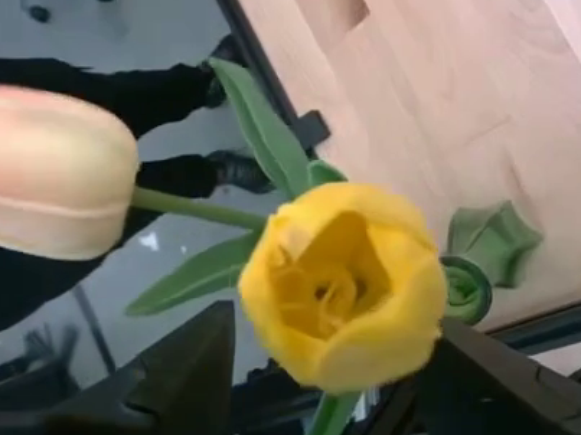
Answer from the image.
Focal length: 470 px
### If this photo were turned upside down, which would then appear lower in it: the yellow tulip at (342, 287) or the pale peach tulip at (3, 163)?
the pale peach tulip

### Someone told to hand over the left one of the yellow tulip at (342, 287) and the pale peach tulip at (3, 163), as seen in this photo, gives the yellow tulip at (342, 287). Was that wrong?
yes

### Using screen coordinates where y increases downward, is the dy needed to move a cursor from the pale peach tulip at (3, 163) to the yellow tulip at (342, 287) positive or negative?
positive

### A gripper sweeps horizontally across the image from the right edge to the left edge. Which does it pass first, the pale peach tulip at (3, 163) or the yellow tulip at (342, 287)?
the yellow tulip

